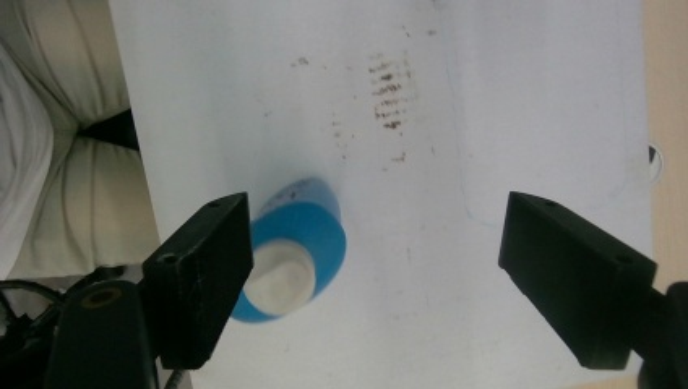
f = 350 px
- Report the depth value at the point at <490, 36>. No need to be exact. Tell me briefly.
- Somewhere near 0.34 m.
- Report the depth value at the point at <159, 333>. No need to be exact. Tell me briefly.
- Somewhere near 0.07 m.
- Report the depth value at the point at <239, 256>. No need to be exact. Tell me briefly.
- Somewhere near 0.09 m.
